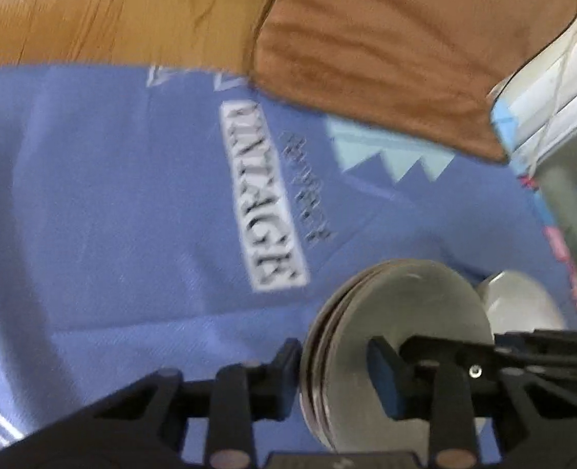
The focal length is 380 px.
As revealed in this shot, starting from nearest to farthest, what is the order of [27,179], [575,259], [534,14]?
[27,179] → [534,14] → [575,259]

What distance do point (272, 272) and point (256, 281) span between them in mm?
13

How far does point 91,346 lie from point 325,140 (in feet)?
0.80

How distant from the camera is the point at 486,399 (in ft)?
0.27

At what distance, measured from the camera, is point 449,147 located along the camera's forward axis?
402mm

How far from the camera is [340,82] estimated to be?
1.235 ft

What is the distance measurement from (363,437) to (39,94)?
31.5 centimetres

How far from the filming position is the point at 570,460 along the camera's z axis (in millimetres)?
44

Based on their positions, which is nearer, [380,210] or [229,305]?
[229,305]

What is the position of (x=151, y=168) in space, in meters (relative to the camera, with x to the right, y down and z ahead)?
(-0.092, -0.045, 0.242)

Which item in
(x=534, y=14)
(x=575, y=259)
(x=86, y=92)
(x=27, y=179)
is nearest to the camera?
(x=27, y=179)

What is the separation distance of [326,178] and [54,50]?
0.28 metres

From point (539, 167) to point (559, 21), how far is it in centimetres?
28.7

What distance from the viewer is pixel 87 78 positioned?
0.27 metres

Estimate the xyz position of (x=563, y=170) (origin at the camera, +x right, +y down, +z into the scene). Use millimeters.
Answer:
(471, -121, 528)

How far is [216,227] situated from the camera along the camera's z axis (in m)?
0.23

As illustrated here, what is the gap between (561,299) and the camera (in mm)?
334

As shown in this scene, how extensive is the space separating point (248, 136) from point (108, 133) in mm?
108

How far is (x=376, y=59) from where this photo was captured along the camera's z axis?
0.40 meters

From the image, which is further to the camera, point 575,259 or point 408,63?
point 575,259

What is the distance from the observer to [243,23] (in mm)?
343

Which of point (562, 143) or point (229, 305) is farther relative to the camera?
point (562, 143)

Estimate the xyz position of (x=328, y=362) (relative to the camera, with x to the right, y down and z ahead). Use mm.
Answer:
(15, 48, 138)
